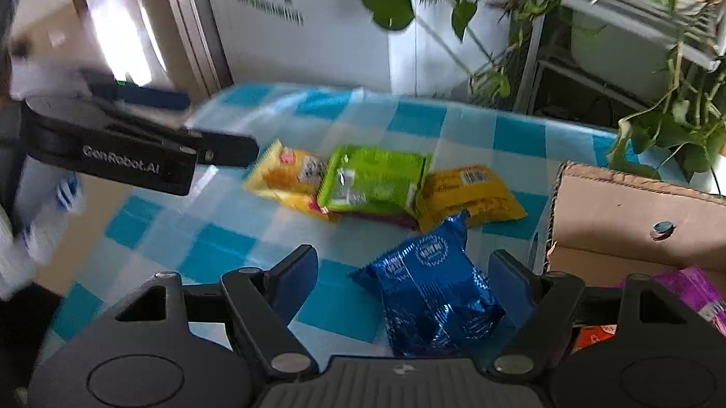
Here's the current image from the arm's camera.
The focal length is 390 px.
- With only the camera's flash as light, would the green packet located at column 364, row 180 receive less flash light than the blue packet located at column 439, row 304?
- Yes
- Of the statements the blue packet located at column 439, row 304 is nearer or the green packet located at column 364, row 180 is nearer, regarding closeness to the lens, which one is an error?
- The green packet is nearer
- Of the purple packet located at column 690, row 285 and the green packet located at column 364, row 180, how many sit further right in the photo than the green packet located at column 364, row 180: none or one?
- One
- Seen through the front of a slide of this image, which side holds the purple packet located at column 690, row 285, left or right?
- Right
